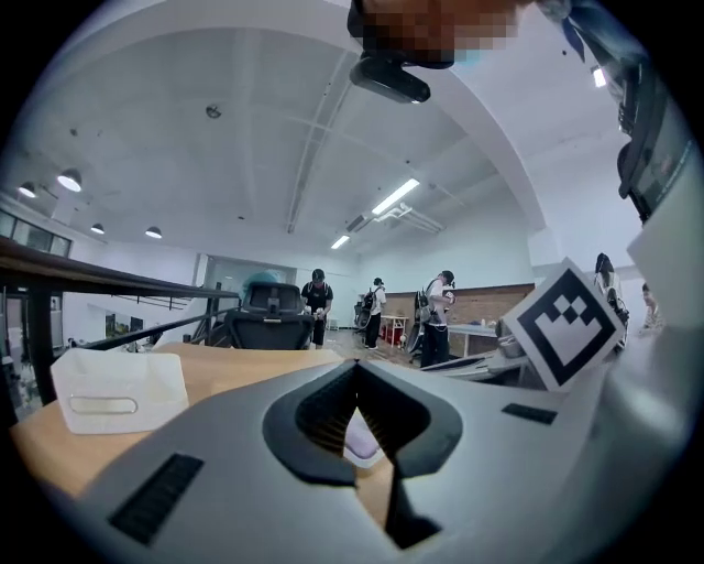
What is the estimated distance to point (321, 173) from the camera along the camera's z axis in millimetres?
2939

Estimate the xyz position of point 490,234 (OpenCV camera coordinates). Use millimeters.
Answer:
(2449, -849, 2407)

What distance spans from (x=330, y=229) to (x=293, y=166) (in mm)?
2719

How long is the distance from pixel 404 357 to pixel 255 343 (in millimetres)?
3072

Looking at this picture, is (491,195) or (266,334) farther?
(491,195)

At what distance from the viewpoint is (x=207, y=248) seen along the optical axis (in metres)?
4.450

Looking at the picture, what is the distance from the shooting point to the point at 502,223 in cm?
219.8

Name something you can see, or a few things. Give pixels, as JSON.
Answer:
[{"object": "white box", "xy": [117, 388]}]

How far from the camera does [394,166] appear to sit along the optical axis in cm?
256.6

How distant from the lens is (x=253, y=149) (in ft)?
7.605

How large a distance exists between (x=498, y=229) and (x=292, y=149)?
3896 mm

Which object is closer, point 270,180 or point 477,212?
point 477,212

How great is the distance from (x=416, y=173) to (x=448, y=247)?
172.5cm

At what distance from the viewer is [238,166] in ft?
8.892

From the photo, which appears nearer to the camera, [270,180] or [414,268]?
[270,180]

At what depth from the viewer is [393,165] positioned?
2.536 metres

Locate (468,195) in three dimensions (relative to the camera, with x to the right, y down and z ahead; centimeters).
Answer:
(224.5, -167.7, 263.9)

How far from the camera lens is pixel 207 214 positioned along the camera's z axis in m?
4.365
